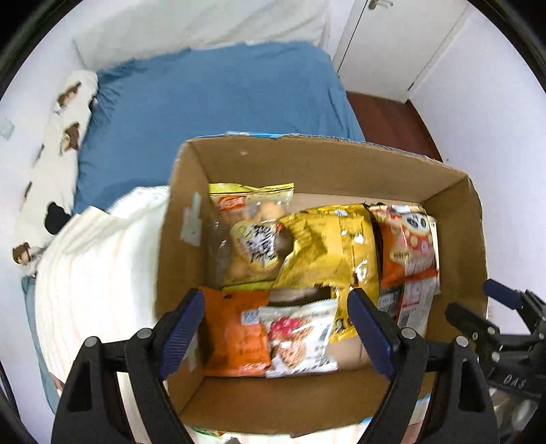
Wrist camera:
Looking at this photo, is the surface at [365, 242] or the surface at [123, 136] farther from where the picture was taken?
surface at [123, 136]
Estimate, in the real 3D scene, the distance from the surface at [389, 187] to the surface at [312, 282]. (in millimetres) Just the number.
155
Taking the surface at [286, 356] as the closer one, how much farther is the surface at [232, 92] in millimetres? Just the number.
521
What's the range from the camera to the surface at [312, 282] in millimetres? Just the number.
189
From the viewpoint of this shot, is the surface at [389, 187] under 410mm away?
Yep.
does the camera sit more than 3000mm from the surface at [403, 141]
Nope.
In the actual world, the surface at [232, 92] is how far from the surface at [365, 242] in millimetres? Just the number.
812
